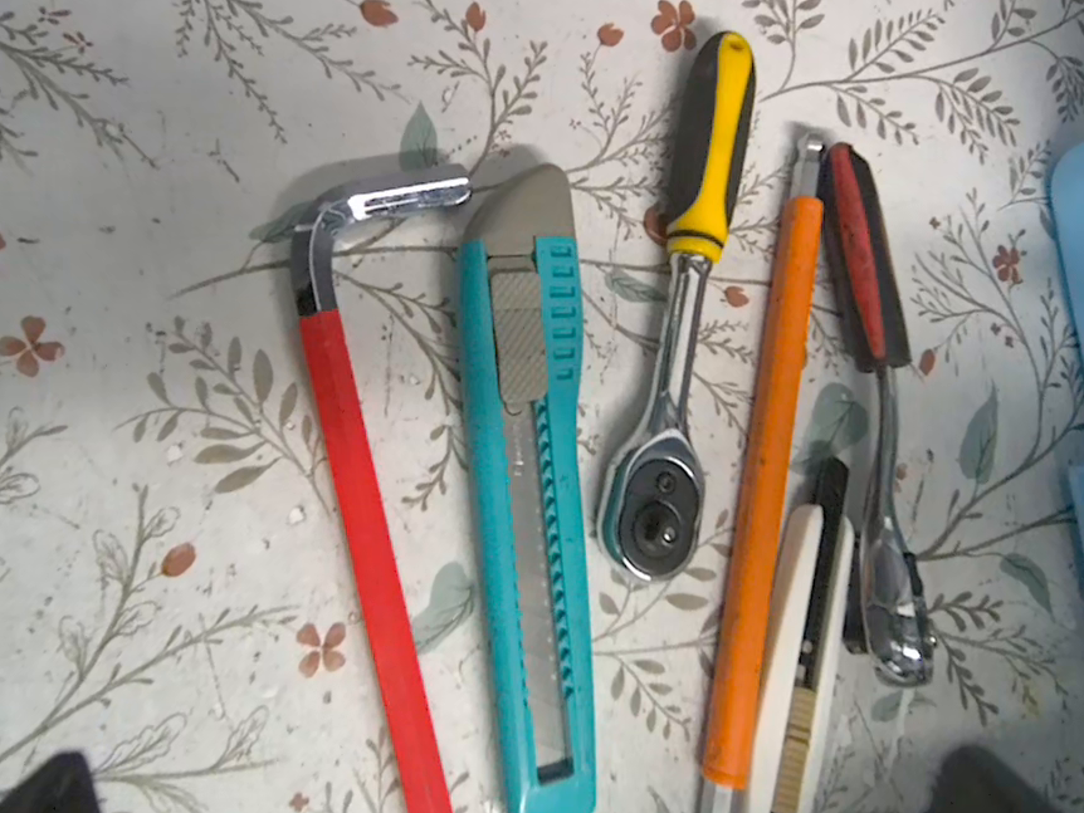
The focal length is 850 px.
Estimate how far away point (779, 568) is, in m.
0.25
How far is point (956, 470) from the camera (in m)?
0.28
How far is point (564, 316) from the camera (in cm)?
22.3
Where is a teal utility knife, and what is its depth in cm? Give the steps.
Location: (517, 248)
Endpoints: (475, 511), (582, 508)
Apparent size = √((582 − 475)² + (511 − 508)²) = 107 px
Physical size ≈ 2.8 cm
Depth = focal length × physical size / apparent size = 850 × 2.8 / 107 = 22.2 cm
